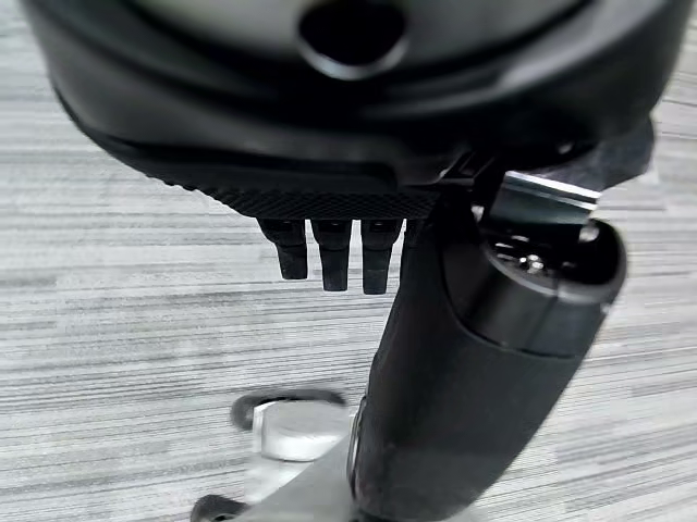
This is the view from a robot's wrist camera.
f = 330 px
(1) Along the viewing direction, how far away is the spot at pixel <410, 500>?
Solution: 107 mm.
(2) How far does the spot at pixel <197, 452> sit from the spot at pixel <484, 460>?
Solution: 585 mm.
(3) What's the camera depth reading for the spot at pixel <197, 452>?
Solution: 523 mm.
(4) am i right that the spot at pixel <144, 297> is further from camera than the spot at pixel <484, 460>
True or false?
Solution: True.
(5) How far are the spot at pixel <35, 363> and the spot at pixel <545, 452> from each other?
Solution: 906 mm.
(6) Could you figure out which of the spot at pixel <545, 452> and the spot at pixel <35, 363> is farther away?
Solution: The spot at pixel <545, 452>.
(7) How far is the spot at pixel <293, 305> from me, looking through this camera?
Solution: 572 mm.
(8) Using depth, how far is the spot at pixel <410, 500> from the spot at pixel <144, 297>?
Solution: 569 mm.
